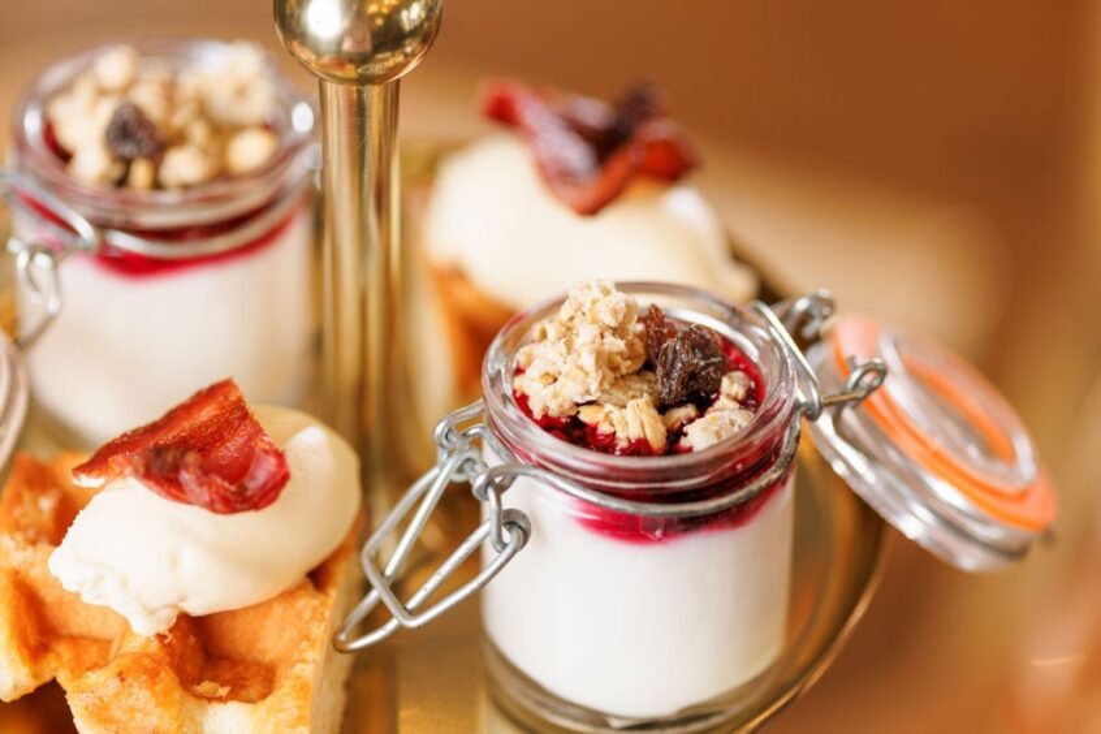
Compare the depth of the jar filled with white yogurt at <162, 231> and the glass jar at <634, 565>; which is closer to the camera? The glass jar.
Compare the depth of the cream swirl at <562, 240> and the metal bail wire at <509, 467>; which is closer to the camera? The metal bail wire.
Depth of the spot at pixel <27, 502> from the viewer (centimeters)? 38.1 centimeters.
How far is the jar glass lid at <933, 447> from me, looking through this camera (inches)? 15.5 inches.
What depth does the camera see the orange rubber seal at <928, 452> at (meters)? 0.393 meters.
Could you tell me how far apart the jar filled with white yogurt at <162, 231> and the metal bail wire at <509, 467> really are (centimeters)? 9.4 centimeters.
